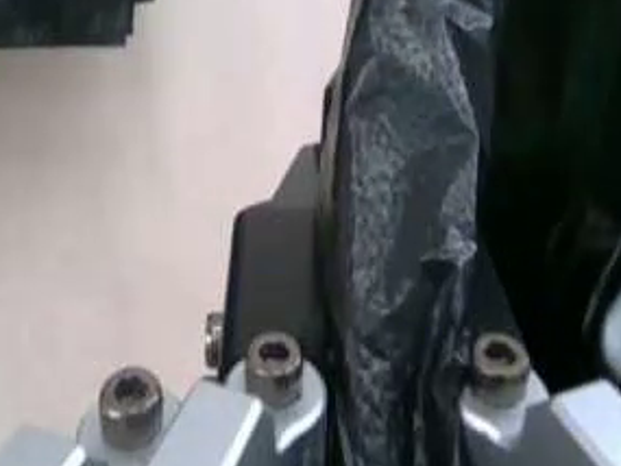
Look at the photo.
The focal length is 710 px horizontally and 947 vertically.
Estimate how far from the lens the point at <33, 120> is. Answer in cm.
About 42.4 cm
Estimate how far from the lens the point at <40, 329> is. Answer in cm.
About 45.5 cm
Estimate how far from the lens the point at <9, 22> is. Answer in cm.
About 34.6 cm
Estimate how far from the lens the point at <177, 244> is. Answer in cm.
About 50.6 cm
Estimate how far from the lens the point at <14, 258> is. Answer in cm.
About 43.3 cm
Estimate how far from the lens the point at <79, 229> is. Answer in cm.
About 45.7 cm
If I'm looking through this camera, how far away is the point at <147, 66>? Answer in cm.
About 46.4 cm
